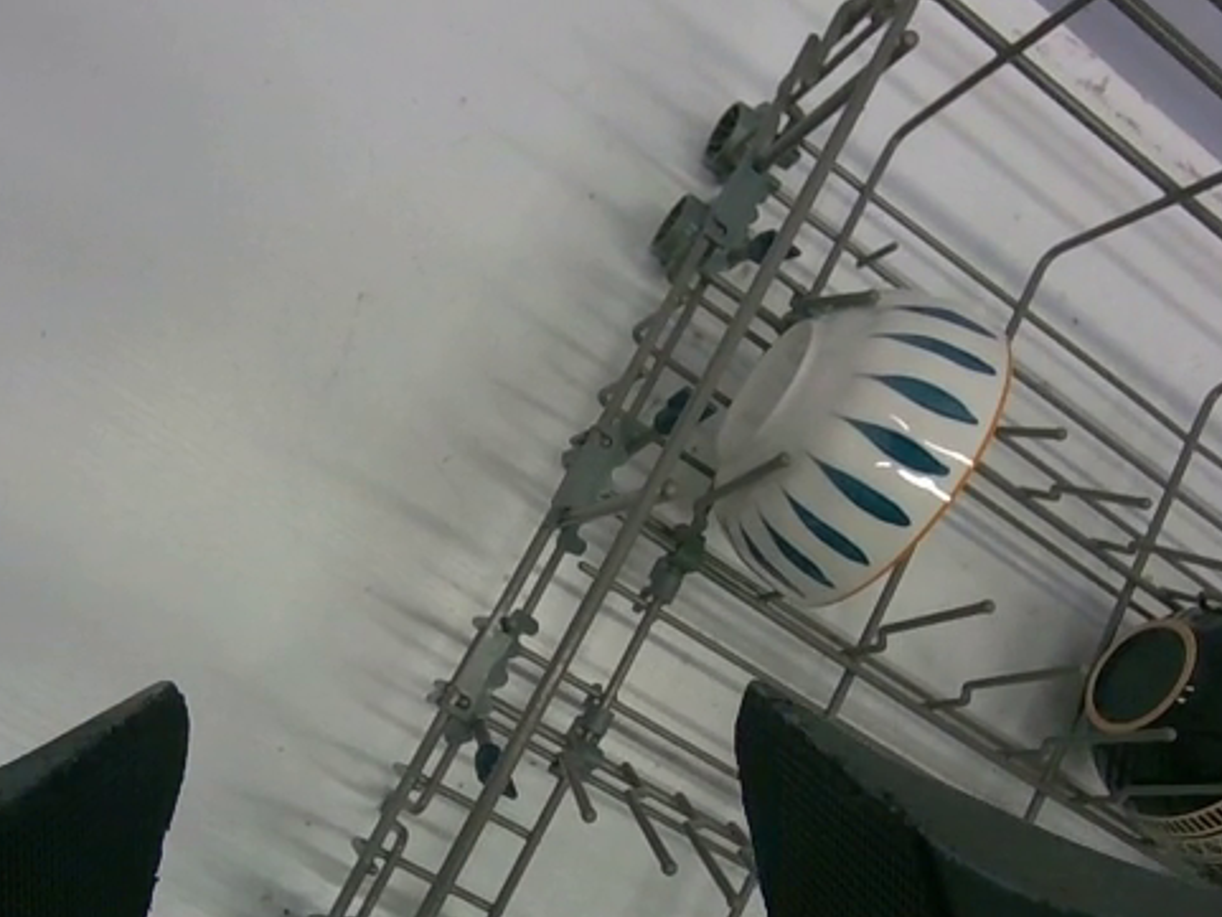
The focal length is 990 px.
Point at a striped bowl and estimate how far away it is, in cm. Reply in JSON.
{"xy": [865, 448], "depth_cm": 28.9}
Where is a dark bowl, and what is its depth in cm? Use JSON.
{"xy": [1200, 735], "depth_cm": 36.7}
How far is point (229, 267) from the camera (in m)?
0.373
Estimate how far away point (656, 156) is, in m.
0.412
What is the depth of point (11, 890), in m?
0.093
